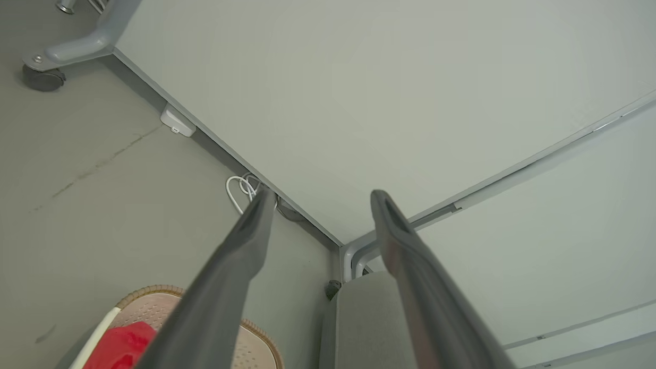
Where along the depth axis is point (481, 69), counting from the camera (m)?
The camera is 0.604 metres from point (481, 69).
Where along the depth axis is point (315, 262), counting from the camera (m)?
The camera is 0.939 metres from point (315, 262).
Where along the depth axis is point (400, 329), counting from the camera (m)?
The camera is 0.555 metres from point (400, 329).
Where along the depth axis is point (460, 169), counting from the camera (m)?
The camera is 0.776 metres from point (460, 169).
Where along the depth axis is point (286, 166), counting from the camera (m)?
The camera is 0.800 metres from point (286, 166).
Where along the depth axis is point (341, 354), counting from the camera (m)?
The camera is 0.600 metres from point (341, 354).
